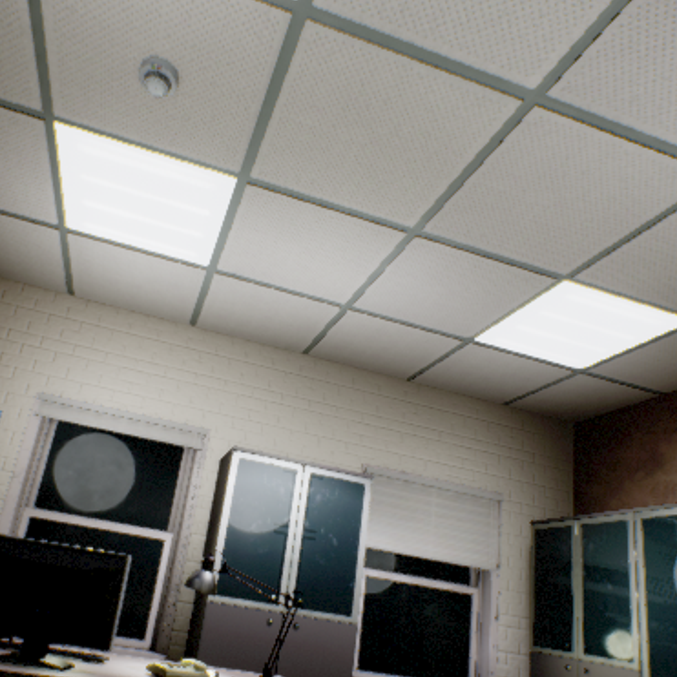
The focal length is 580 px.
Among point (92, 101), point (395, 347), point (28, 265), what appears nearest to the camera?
point (92, 101)

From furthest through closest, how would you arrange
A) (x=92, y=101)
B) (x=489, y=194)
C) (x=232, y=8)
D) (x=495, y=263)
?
(x=495, y=263) → (x=489, y=194) → (x=92, y=101) → (x=232, y=8)

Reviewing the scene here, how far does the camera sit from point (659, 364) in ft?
15.2

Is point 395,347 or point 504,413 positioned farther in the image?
point 504,413

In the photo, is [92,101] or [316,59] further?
[92,101]

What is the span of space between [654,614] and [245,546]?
8.93ft

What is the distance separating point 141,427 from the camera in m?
4.35

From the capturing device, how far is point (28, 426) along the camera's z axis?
407 centimetres

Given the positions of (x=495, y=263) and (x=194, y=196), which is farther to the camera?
(x=495, y=263)

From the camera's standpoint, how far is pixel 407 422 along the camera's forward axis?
17.4 feet

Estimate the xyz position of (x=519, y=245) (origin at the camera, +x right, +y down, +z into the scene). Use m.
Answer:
(0.98, -0.49, 3.50)

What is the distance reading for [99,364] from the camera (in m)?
4.47

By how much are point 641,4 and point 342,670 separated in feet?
12.5

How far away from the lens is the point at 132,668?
2.12m

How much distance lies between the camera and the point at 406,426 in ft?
17.3

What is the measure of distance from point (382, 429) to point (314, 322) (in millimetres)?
1253

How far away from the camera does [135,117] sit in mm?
2850

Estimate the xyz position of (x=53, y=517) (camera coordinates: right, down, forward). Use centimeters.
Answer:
(-213, 134, 401)

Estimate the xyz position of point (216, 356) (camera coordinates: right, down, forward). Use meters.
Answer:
(-1.05, 0.18, 4.86)

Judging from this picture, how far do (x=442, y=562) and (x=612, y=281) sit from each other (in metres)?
2.77

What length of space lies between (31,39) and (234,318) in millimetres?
2470

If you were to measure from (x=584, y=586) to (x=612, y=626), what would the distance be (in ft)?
1.20

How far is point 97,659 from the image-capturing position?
2.07 m
